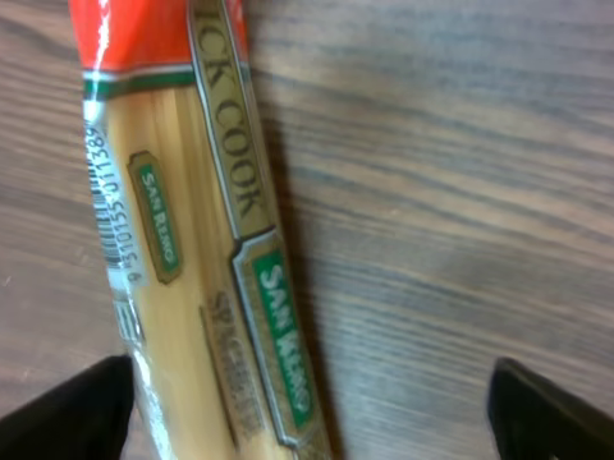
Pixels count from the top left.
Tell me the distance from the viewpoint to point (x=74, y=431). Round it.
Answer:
7 centimetres.
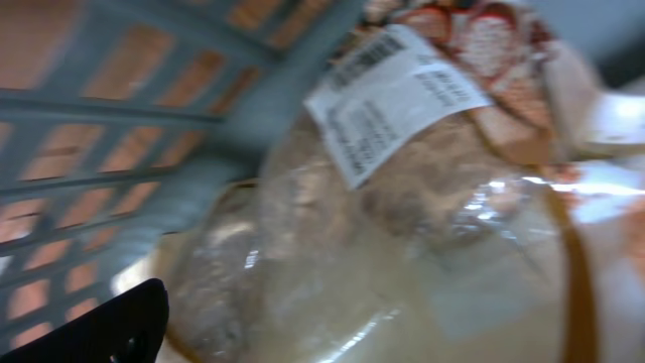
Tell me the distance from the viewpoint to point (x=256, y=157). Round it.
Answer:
16 centimetres.
